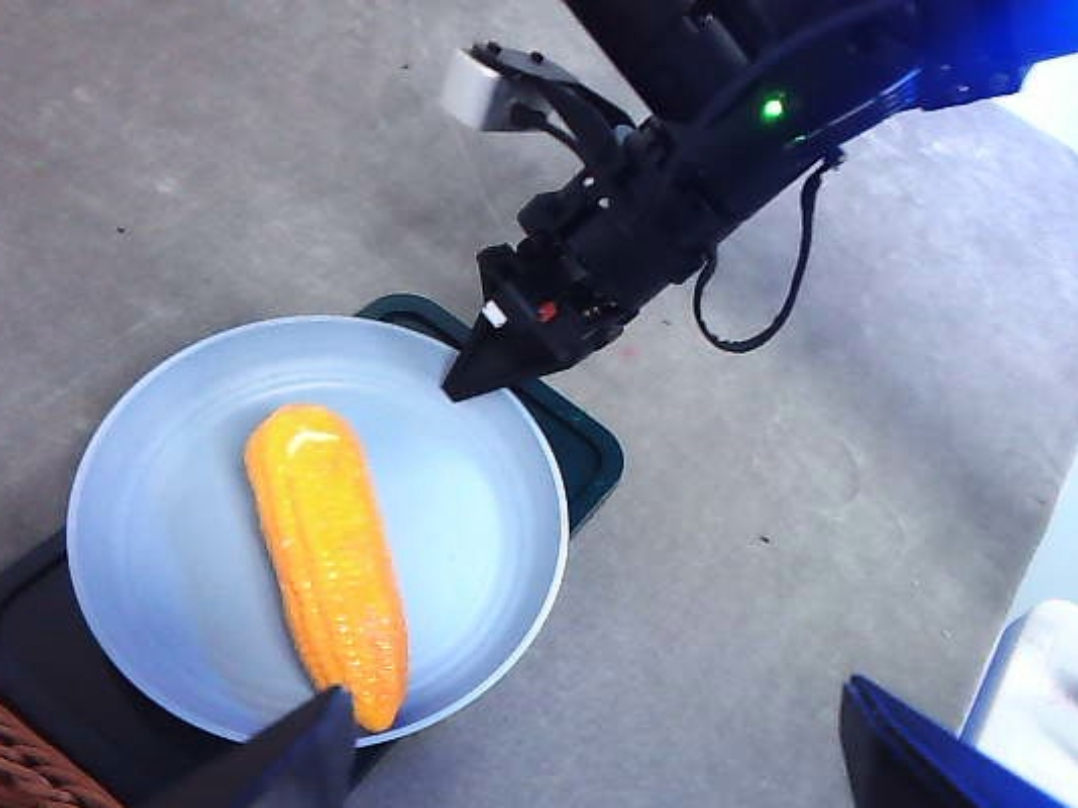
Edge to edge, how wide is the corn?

Maybe 5 centimetres.

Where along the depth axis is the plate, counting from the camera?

Roughly 39 centimetres.

